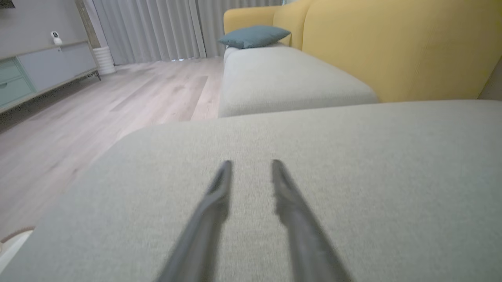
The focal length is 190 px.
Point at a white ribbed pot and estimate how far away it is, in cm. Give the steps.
Position in the image: (102, 52)
Endpoints: (101, 47), (107, 73)
Apparent size = sqrt((107 - 101)^2 + (73 - 47)^2) = 27 px
Physical size: about 35.2 cm
Depth = focal length * physical size / apparent size = 190 * 35.2 / 27 = 247.7 cm
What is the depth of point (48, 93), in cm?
215.5
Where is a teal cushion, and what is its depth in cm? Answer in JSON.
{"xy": [255, 36], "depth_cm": 153.5}
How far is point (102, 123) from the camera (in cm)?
136.4
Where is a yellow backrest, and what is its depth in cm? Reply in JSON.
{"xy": [419, 47], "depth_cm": 53.6}
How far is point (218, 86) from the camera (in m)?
1.920
